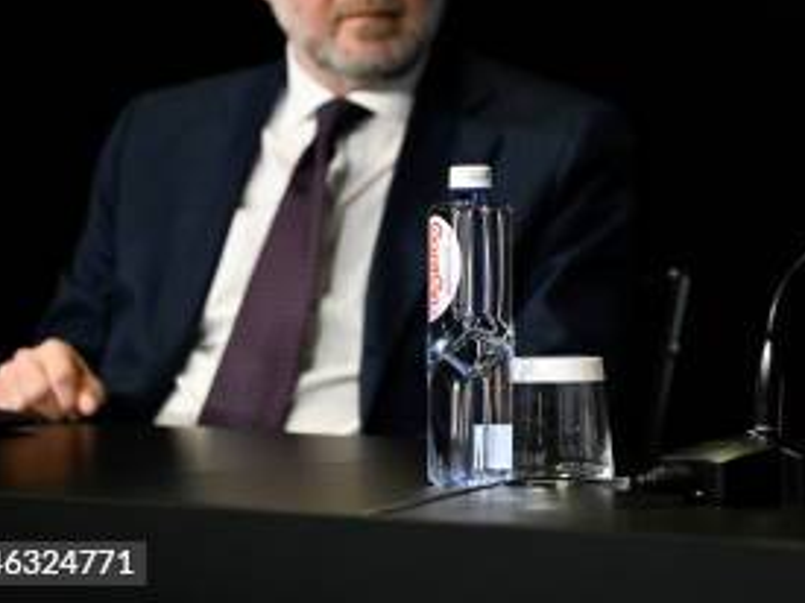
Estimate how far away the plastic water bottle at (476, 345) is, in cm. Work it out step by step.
Edge pixels: (470, 163), (470, 487)
Real span ≈ 30.9 cm
Apparent span = 487 − 163 = 324 px
Focal length ≈ 5010 px
Depth = focal length × real span ÷ apparent span = 5010 × 30.9 ÷ 324 = 477.8 cm
